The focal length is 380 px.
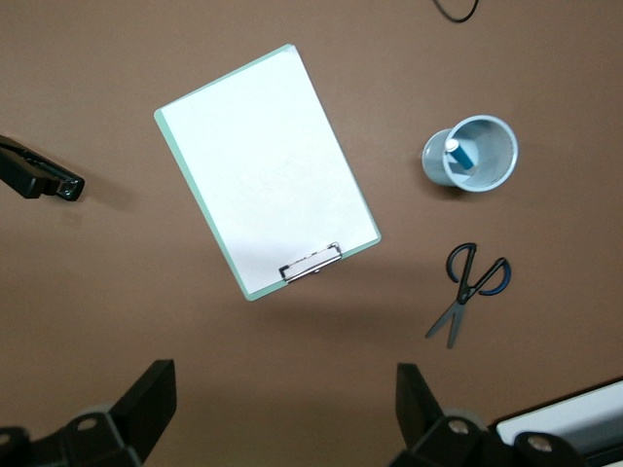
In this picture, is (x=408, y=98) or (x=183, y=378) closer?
(x=408, y=98)

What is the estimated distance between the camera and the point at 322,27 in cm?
52.3

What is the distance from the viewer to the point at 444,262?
0.56 m

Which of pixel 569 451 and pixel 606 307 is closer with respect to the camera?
pixel 569 451

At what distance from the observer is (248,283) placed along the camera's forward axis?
0.56 meters

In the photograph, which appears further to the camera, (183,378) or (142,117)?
(183,378)

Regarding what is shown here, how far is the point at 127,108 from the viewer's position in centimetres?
53.9

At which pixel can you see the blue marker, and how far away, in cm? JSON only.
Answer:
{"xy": [459, 155], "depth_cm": 47.6}

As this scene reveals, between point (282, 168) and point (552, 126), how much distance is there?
391 millimetres

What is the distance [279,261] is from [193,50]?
325 millimetres

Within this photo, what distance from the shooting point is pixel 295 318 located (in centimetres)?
57.2

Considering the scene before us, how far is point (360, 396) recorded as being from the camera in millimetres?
585

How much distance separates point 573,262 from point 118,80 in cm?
71.7

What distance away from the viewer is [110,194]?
1.815ft

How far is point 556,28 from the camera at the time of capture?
20.41 inches

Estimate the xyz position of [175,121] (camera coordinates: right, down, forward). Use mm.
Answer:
(-198, -164, 539)

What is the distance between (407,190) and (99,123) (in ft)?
1.50

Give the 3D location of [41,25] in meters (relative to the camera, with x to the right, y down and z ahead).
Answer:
(-0.384, -0.295, 0.527)
